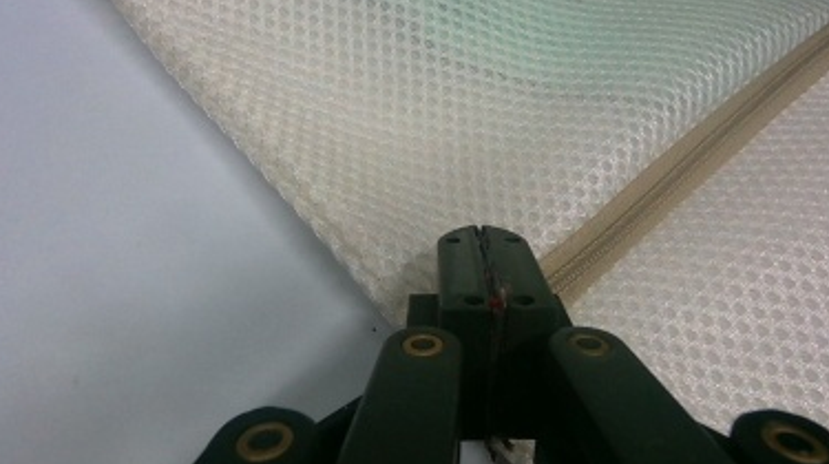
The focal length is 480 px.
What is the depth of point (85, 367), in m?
0.099
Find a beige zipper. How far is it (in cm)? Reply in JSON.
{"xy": [673, 182], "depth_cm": 12.5}
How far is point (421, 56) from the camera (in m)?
0.135
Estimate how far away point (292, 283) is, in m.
0.112
